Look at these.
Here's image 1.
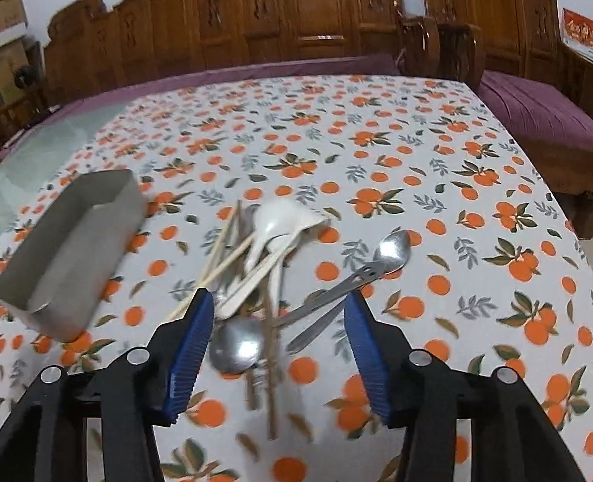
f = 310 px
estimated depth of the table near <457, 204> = 12.0 inches
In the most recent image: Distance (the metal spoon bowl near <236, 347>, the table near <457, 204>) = 10.4 inches
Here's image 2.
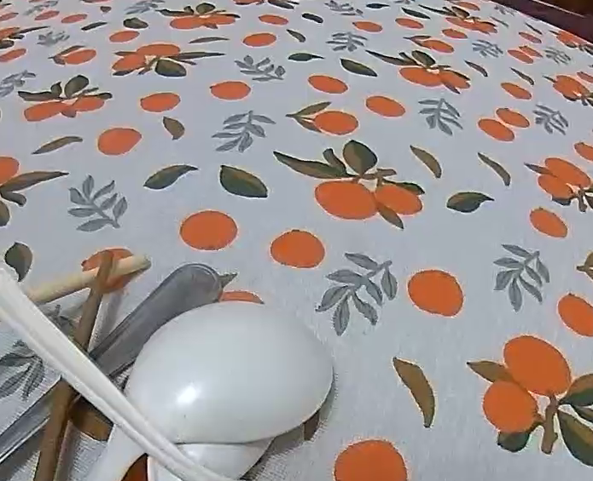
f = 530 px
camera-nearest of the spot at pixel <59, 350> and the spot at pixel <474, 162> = the spot at pixel <59, 350>
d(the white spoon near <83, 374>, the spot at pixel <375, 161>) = 6.4 inches
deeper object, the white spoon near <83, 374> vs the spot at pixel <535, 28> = the spot at pixel <535, 28>
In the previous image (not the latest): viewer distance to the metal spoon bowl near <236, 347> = 8.6 inches
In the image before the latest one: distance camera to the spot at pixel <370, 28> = 39.8 inches
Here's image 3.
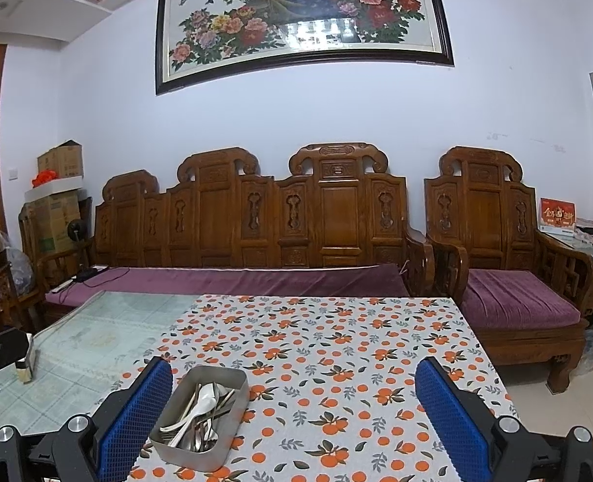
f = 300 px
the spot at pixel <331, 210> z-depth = 61.8 inches
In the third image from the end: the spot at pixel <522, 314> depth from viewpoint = 8.2 inches
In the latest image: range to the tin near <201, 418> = 17.3 inches
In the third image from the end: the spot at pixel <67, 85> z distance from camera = 52.6 inches
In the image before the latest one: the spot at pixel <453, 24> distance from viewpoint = 15.6 inches
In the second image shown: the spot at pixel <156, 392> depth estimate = 5.0 inches
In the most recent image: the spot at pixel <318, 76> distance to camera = 58.9 inches
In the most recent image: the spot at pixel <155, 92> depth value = 66.5 inches
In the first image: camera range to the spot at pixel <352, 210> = 12.4 inches
